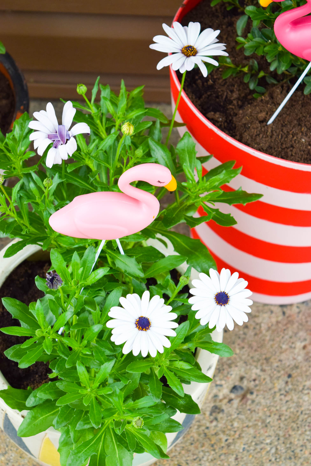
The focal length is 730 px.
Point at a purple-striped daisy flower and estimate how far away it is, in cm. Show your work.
Position in the image: (56, 133)
Endpoints: (50, 168), (68, 100)
Size in pixels = √((68 − 50)² + (168 − 100)²) = 70 px
Actual size ≈ 5.7 cm
Distance = focal length × actual size ÷ size in pixels = 730 × 5.7 ÷ 70 = 59.4 cm
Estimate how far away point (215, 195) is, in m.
0.658
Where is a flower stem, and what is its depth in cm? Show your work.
Position in the image: (175, 109)
Endpoints: (166, 145), (185, 71)
Size in pixels = √((185 − 166)² + (145 − 71)²) = 76 px
Actual size ≈ 7.0 cm
Distance = focal length × actual size ÷ size in pixels = 730 × 7.0 ÷ 76 = 67.2 cm
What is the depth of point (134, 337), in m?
0.565
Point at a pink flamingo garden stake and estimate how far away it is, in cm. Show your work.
Position in the image: (114, 208)
Endpoints: (62, 233), (173, 176)
Size in pixels = √((173 − 62)² + (233 − 176)²) = 125 px
Actual size ≈ 9.8 cm
Distance = focal length × actual size ÷ size in pixels = 730 × 9.8 ÷ 125 = 57.2 cm
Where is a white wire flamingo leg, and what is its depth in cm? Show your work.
Position in the image: (93, 265)
Endpoints: (56, 340), (117, 237)
Size in pixels = √((117 − 56)² + (340 − 237)²) = 120 px
Actual size ≈ 10.0 cm
Distance = focal length × actual size ÷ size in pixels = 730 × 10.0 ÷ 120 = 60.8 cm
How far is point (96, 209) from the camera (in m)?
0.562
